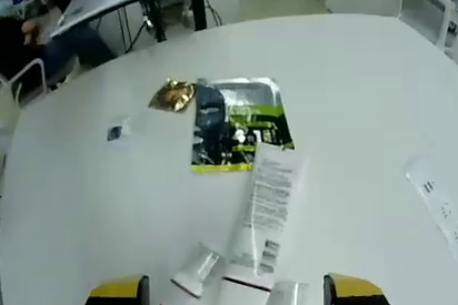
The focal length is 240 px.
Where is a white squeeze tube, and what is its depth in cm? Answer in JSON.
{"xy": [249, 273], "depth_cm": 17.3}
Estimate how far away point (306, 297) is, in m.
0.168
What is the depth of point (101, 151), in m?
0.275
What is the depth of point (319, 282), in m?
0.194
